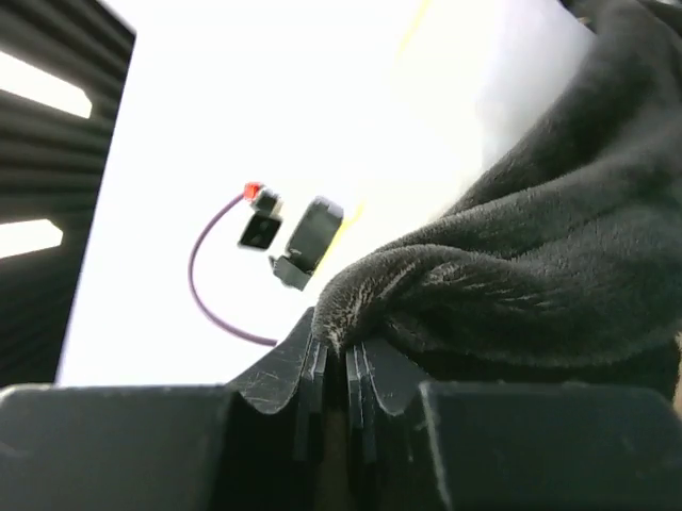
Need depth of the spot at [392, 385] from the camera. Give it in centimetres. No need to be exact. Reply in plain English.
Seen from the camera, the spot at [392, 385] lies at a depth of 7 cm.

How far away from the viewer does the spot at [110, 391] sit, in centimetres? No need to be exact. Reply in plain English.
The camera sees the spot at [110, 391] at a depth of 3 cm.

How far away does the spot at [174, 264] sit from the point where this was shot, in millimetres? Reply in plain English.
In camera coordinates, the spot at [174, 264] has a depth of 842 mm.

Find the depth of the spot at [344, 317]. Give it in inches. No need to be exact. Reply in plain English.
The spot at [344, 317] is at a depth of 4 in.

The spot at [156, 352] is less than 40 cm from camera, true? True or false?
False.

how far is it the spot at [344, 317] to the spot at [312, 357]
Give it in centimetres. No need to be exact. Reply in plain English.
distance from the spot at [344, 317] to the spot at [312, 357] is roughly 2 cm

